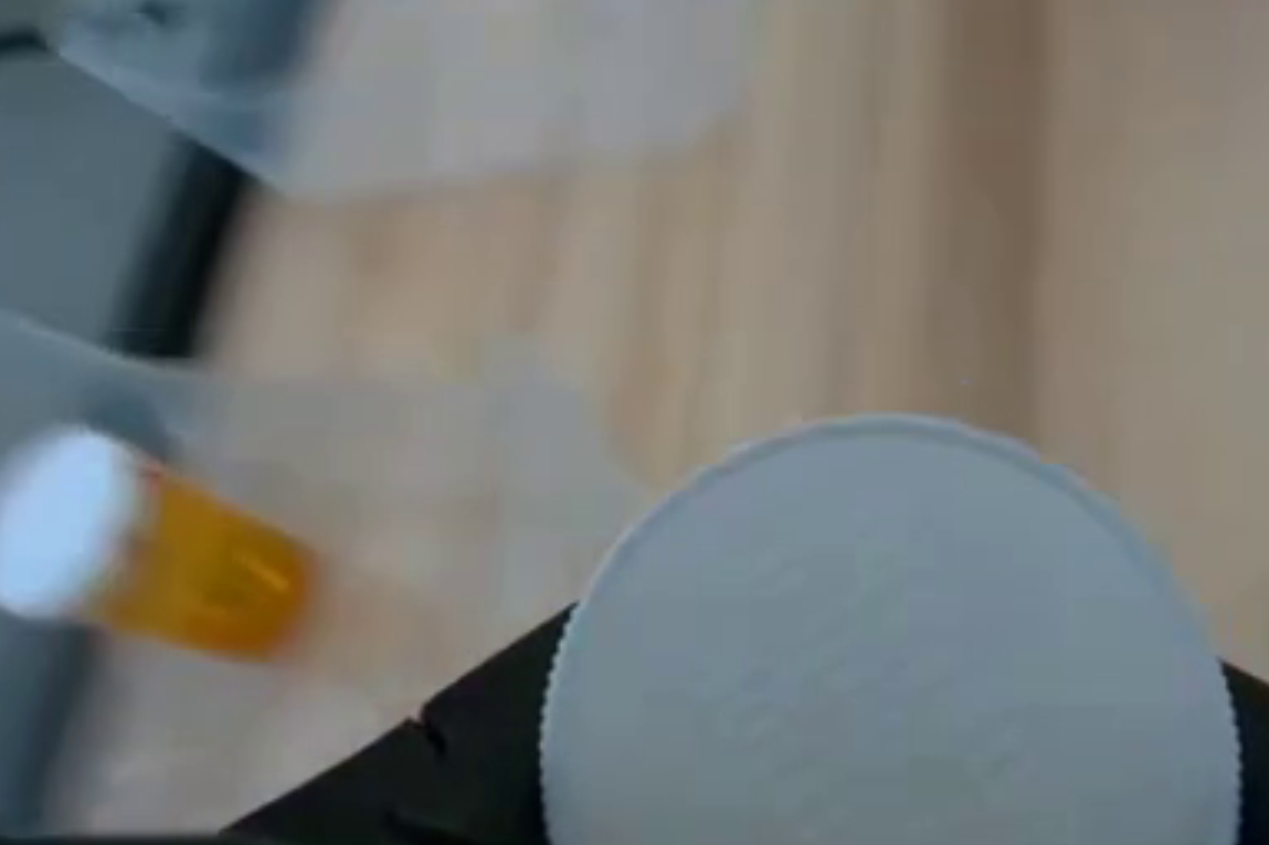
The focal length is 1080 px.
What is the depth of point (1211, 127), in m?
0.27
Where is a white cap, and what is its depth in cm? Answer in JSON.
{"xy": [54, 518], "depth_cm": 26.2}
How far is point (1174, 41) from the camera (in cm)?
28.6
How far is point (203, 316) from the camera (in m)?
0.36
